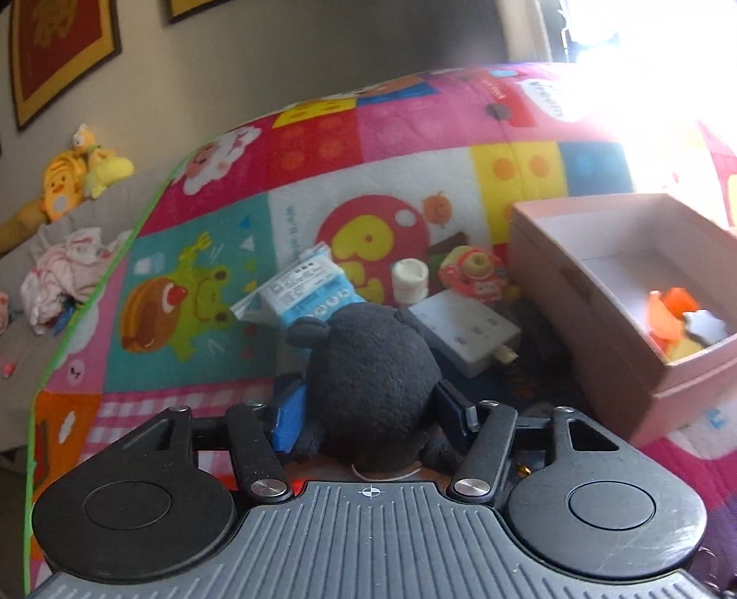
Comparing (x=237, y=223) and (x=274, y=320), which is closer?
(x=274, y=320)

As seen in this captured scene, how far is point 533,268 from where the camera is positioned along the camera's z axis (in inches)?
9.39

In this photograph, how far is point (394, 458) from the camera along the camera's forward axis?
13.2cm

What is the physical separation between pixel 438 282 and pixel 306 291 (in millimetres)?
119

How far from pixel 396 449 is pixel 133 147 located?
1358 millimetres

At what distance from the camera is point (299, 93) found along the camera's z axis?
0.965 metres

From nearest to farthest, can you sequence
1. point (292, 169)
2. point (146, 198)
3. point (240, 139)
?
1. point (292, 169)
2. point (240, 139)
3. point (146, 198)

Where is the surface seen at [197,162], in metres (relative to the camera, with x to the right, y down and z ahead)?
(-0.214, -0.176, 0.366)

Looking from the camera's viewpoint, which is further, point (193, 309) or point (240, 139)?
point (240, 139)

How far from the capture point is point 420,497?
0.195 ft

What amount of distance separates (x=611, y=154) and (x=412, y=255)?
0.866 ft

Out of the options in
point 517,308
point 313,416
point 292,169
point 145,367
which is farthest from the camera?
point 292,169

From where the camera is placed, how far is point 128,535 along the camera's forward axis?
39 mm

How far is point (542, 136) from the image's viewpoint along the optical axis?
0.294m

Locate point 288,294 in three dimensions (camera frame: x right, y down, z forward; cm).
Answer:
(-6.0, -0.7, 25.3)

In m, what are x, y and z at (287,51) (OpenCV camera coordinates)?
(-0.268, -0.828, 0.885)

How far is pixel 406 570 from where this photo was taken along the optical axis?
0.136 feet

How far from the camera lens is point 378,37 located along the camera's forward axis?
2.898 ft

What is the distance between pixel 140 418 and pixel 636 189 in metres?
0.555

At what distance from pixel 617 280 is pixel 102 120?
5.089 feet

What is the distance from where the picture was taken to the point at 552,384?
19.4 cm

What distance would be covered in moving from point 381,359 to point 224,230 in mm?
268
